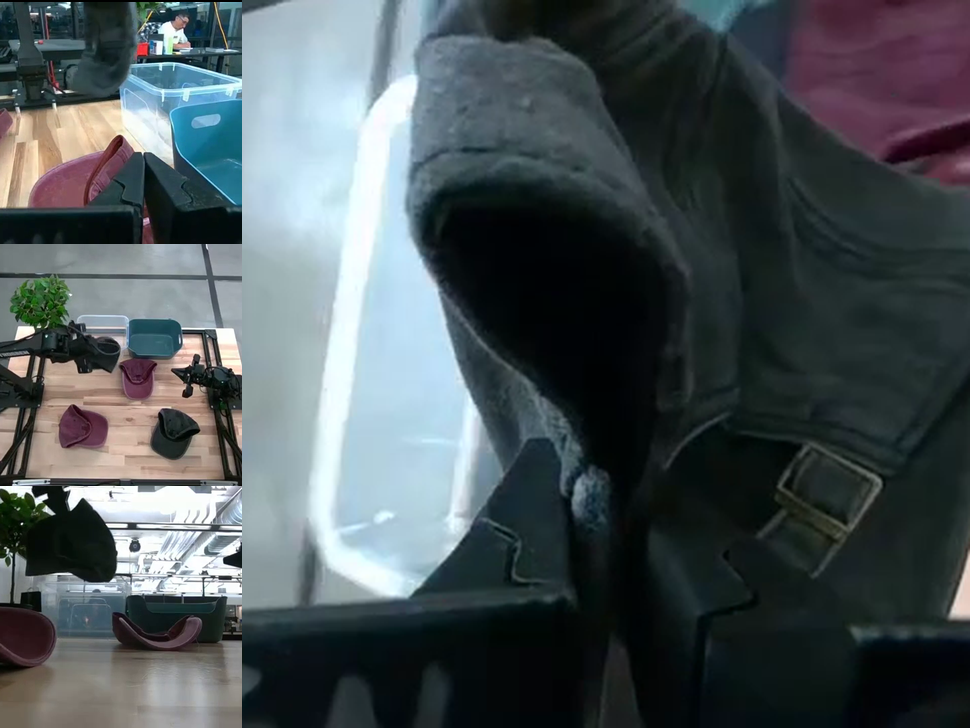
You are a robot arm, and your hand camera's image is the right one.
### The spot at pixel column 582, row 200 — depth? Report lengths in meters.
It's about 0.090 metres away.

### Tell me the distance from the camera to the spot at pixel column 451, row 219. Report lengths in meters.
That's 0.091 metres.

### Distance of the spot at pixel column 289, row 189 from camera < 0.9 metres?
No.

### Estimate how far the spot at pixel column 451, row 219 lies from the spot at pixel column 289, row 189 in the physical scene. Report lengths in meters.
Roughly 2.172 metres in a straight line.

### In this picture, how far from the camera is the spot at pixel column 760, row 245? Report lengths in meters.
Roughly 0.178 metres from the viewpoint.

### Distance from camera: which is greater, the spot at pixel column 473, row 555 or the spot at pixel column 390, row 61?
The spot at pixel column 390, row 61 is further away.

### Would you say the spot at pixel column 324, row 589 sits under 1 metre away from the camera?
No.

